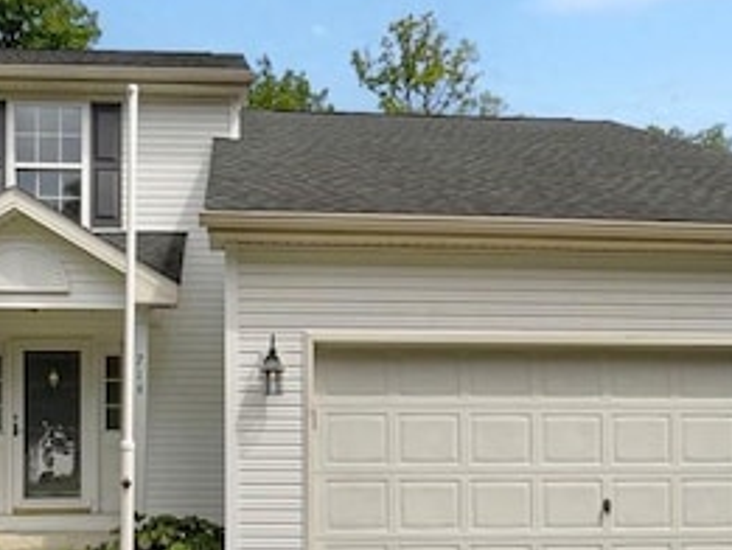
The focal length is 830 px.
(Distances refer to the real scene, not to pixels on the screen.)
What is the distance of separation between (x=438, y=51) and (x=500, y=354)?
18.6 meters

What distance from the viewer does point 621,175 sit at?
9.22 metres

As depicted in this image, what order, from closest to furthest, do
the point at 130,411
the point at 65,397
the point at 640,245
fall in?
the point at 130,411 < the point at 640,245 < the point at 65,397

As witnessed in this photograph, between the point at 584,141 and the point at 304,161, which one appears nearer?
the point at 304,161

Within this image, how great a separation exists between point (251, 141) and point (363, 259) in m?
3.59

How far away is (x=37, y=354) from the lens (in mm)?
9855

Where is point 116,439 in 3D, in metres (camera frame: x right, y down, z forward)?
(-3.14, 2.06, 9.88)

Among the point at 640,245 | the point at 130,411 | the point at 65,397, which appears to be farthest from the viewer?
the point at 65,397

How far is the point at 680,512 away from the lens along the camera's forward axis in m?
7.53

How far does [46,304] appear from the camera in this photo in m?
8.33

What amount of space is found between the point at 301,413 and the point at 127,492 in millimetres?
1588

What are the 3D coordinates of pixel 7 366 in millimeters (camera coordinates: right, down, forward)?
(-4452, 1123, 9720)

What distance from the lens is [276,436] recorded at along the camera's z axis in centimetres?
677

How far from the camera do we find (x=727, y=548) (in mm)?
7573

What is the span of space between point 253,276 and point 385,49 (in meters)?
18.8

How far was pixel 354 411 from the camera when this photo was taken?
7120 millimetres

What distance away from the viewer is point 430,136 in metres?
11.5

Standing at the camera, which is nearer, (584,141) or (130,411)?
(130,411)

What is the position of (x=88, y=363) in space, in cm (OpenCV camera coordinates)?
(-349, 111, 995)

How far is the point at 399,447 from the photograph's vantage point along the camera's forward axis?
23.4 feet

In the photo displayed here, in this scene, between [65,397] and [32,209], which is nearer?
[32,209]

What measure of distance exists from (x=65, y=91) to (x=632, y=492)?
7805 mm

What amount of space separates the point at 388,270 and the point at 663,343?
8.37ft
